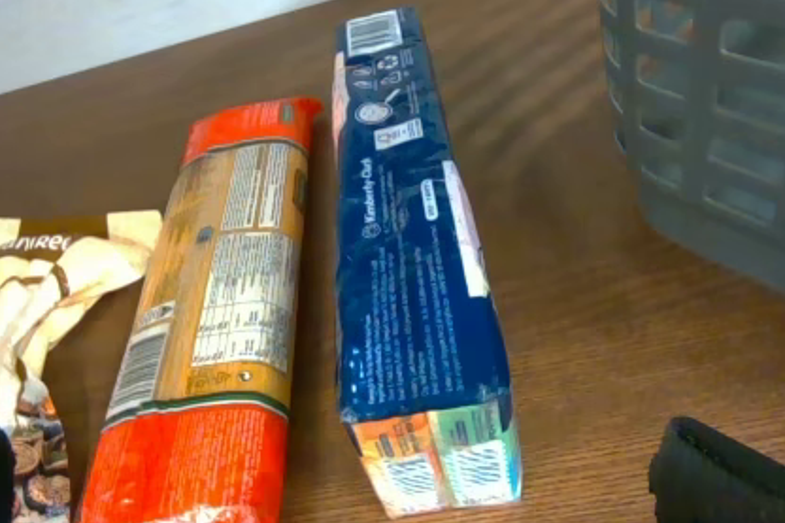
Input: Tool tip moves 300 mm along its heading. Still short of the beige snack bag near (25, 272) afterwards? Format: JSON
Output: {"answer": false}
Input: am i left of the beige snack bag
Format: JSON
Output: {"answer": false}
